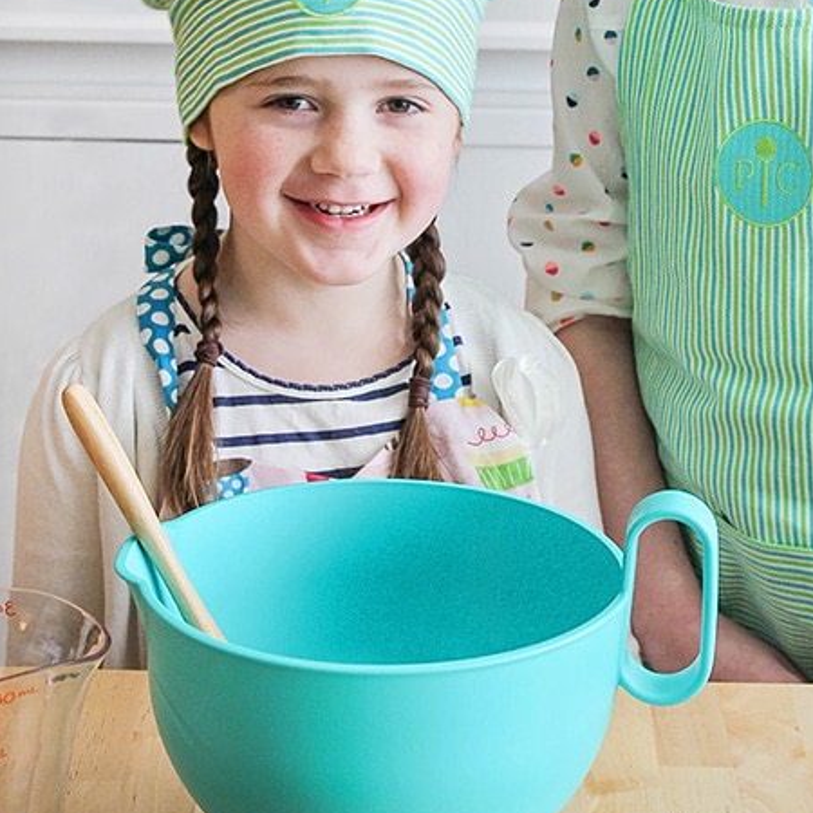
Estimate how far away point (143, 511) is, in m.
0.867
